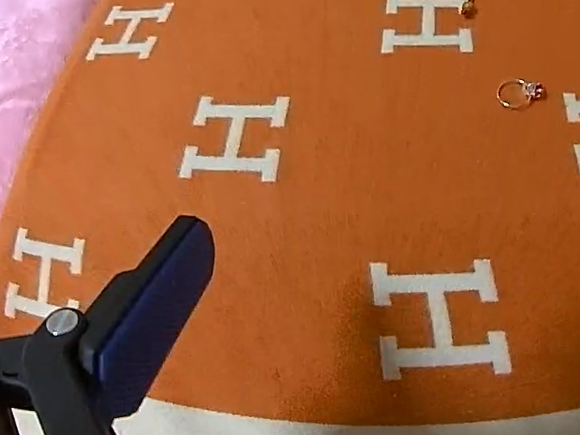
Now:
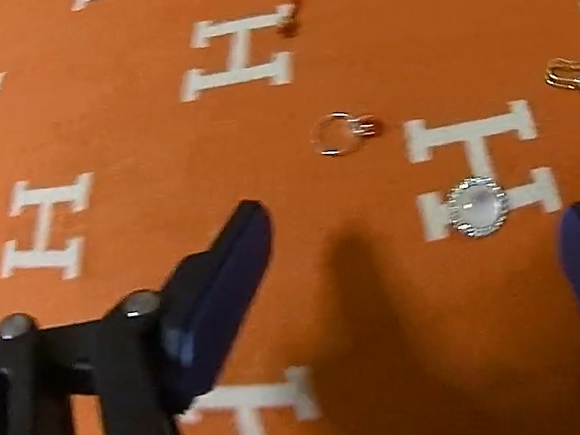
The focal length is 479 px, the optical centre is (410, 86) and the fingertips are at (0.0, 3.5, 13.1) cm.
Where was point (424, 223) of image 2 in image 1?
[578, 163]
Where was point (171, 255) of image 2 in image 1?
[376, 170]
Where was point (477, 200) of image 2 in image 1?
out of view
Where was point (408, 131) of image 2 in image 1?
[564, 100]
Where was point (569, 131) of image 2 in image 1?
out of view
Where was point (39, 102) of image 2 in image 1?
[220, 33]
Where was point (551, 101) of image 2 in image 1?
out of view
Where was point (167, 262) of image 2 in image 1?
[372, 175]
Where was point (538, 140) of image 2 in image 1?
out of view
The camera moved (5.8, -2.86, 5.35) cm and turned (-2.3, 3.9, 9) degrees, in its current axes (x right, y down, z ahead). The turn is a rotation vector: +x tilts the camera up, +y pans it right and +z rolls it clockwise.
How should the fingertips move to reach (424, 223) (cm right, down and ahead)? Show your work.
Match in image 1: (578, 163)
Lens distortion: too large to triangulate
Estimated depth ≈ 14.8 cm
Right of the camera ≈ 0.5 cm
Down from the camera ≈ 4.4 cm
Offset = (right, down, depth) − fingertips = (0.5, 4.4, 14.8) − (0.0, 3.5, 13.1) = (0.5, 0.9, 1.7) cm
Between the fingers? maybe
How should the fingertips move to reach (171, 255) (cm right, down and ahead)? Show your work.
Match in image 1: (376, 170)
Lens distortion: too large to triangulate
Estimated depth ≈ 14.1 cm
Right of the camera ≈ -8.1 cm
Down from the camera ≈ 5.7 cm
Offset = (right, down, depth) − fingertips = (-8.1, 5.7, 14.1) − (0.0, 3.5, 13.1) = (-8.1, 2.2, 1.0) cm
Between the fingers? no
